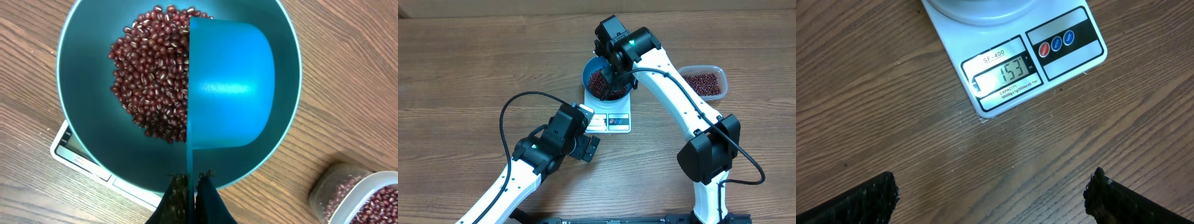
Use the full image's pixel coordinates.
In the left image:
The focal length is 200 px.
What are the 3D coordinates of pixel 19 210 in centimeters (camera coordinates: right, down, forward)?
(-22.0, 12.3, 24.7)

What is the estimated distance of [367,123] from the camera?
0.896 ft

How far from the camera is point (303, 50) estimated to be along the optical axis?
245mm

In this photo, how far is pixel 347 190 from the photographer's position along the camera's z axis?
0.226 m

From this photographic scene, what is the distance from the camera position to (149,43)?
6.84 inches

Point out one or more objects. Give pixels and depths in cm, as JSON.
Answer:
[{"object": "blue scoop", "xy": [230, 87], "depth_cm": 9.8}, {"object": "bowl", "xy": [87, 124], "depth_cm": 14.8}, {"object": "beans", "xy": [152, 68], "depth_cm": 17.7}]

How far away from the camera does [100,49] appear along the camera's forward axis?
161 millimetres

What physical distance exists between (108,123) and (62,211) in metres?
0.171

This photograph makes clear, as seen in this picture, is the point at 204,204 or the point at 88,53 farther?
the point at 88,53

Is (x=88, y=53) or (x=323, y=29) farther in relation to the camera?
(x=323, y=29)

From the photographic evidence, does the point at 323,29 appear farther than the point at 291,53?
Yes

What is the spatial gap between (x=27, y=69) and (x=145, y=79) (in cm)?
14.6

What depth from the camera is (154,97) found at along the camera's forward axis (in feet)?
0.610

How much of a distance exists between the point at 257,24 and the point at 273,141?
9.1cm

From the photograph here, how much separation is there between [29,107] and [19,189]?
104 millimetres

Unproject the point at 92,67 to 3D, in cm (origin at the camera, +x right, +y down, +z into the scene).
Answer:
(-8.3, -3.4, 15.9)

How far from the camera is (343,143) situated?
0.275 metres

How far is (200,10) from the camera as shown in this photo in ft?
0.581
